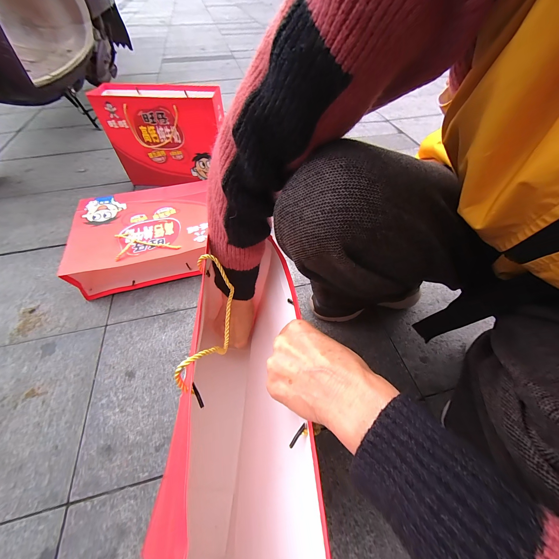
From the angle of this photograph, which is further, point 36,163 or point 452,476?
point 36,163

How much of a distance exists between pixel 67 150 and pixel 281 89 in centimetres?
126.7

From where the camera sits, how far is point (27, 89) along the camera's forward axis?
2.727 ft

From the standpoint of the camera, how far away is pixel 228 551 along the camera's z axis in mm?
303

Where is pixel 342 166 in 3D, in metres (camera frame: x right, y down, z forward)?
(0.049, -0.088, 0.186)

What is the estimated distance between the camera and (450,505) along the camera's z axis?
4.61 inches

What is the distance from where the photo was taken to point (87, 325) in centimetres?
52.9

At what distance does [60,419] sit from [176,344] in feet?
0.710

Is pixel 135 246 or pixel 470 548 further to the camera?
pixel 135 246

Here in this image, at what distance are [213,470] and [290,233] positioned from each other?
373mm

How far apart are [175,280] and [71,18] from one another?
134.9cm

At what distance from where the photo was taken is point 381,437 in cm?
14.7

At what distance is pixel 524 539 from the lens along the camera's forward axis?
10.4cm

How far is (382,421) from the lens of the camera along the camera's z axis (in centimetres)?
15.1

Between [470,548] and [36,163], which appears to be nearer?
[470,548]

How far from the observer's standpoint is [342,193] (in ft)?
0.598

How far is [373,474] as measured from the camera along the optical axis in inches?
5.73

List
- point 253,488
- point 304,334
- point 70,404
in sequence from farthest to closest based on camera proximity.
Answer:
point 70,404 > point 253,488 > point 304,334

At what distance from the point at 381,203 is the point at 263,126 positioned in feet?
0.366

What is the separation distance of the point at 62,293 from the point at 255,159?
64.1 centimetres

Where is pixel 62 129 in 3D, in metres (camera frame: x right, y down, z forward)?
(-1.011, -0.699, 1.111)

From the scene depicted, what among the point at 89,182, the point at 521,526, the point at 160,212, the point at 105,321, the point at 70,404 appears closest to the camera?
the point at 521,526

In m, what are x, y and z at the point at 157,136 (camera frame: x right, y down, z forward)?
(-0.367, -0.430, 0.718)
